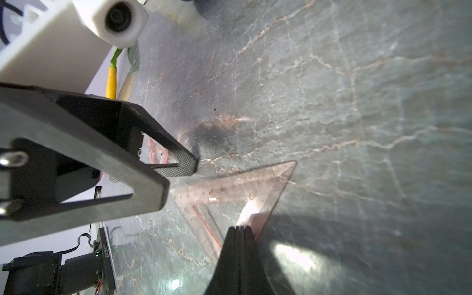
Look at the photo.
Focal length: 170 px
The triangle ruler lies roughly 2.2 centimetres from the fingertips.
